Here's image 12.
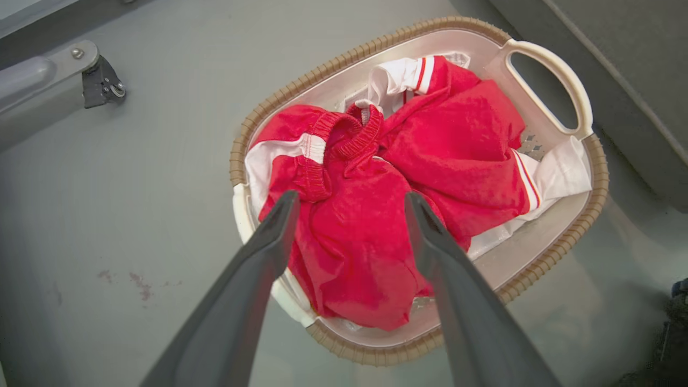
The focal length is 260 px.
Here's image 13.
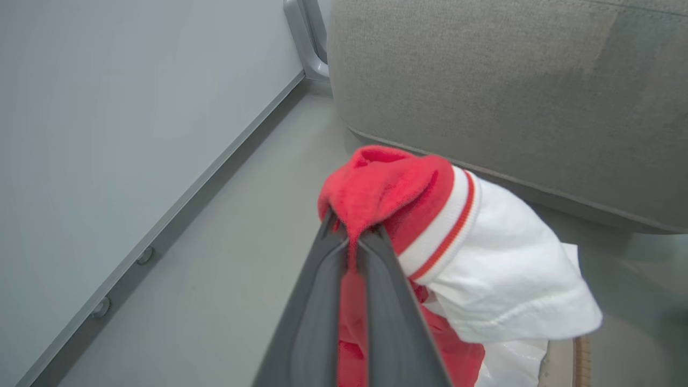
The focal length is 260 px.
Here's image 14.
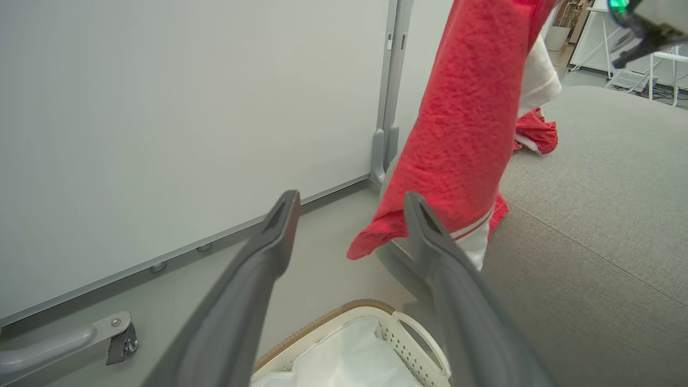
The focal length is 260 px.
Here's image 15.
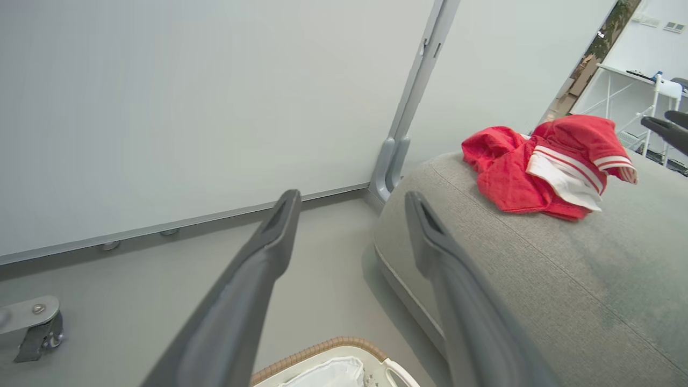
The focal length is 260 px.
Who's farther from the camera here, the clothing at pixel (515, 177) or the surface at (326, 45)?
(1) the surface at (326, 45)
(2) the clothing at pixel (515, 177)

1

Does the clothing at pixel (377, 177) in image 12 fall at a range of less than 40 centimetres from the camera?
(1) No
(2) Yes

2

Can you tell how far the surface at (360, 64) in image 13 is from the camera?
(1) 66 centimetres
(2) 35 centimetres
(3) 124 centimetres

2

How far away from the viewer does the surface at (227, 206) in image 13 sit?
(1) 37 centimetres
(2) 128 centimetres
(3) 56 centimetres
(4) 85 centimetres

3

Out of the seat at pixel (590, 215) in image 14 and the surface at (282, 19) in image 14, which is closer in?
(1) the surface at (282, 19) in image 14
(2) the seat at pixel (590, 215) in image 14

2

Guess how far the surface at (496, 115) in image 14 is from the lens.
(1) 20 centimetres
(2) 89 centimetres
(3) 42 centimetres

1

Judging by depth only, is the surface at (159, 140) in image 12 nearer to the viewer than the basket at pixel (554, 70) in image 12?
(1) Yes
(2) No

2

